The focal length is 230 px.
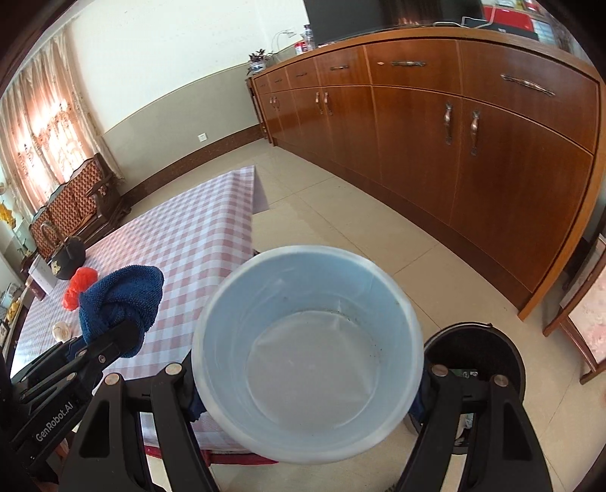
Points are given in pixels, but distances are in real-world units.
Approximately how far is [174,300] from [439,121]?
2.505ft

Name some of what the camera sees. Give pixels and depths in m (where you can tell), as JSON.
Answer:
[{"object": "round black waste bin", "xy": [489, 341], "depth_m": 0.327}, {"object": "black iron kettle", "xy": [68, 257]}]

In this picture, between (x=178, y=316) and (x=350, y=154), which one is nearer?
(x=178, y=316)

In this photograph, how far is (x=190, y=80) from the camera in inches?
66.32

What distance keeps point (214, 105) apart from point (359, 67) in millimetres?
2060

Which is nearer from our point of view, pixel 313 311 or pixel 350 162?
pixel 313 311

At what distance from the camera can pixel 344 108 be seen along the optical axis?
0.879 metres

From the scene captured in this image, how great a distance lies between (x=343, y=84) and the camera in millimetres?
774

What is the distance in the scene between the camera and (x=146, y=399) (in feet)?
0.190

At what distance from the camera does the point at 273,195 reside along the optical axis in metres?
1.332

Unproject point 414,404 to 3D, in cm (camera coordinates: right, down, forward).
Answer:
(4.1, 5.4, 6.8)

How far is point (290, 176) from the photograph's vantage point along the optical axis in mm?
1474

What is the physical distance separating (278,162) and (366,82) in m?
1.152

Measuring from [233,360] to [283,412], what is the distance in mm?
35

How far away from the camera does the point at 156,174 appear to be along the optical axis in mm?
2154

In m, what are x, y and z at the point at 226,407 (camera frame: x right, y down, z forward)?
(-0.028, 0.052, 0.068)

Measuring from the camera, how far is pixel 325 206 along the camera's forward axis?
3.689 feet

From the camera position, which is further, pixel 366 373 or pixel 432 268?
pixel 432 268
